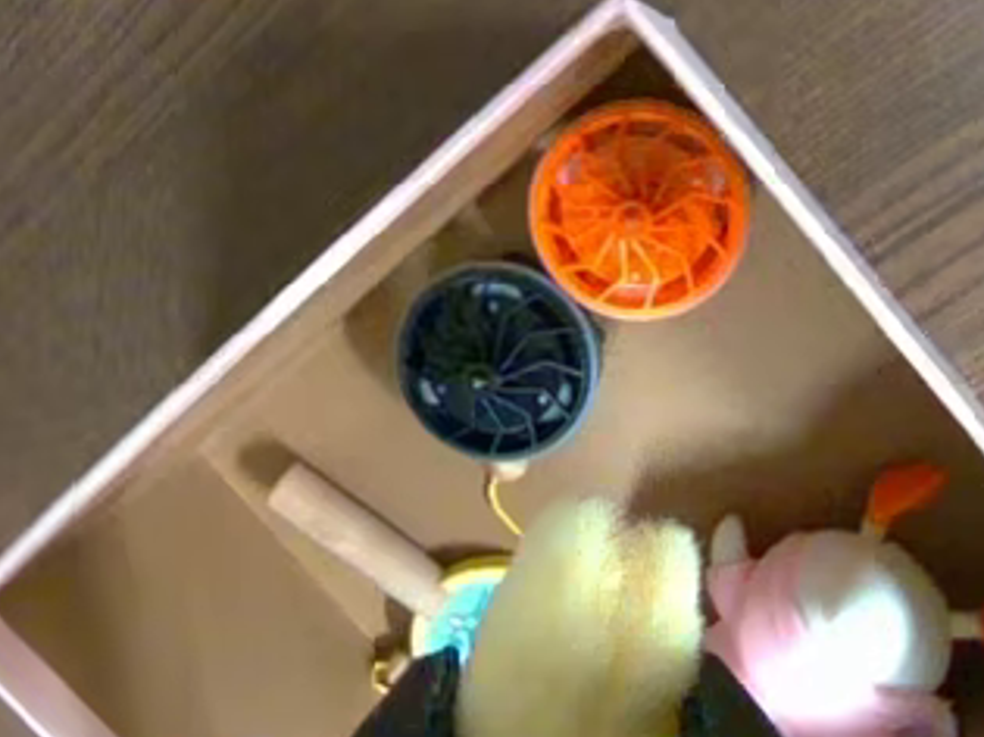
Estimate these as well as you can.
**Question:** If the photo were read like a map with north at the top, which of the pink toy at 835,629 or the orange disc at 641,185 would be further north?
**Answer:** the orange disc

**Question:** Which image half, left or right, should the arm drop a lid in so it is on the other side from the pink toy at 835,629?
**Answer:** left

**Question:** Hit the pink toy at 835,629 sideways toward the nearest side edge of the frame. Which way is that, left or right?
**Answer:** right

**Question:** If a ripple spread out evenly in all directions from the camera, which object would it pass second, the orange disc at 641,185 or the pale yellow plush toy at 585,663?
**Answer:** the orange disc

